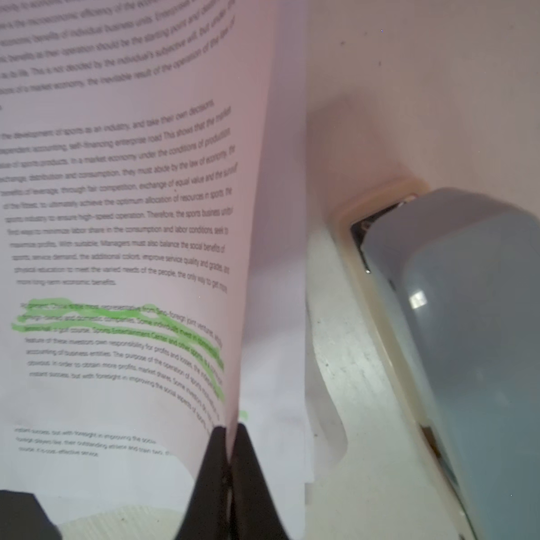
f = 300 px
Hey, is the files seen at (114,234) within 7cm of your fingertips right now?
[A] Yes
[B] No
[B] No
Sideways distance, fingertips to the stapler seen at (465,327)?
[A] 6cm left
[B] 6cm right
[B] 6cm right
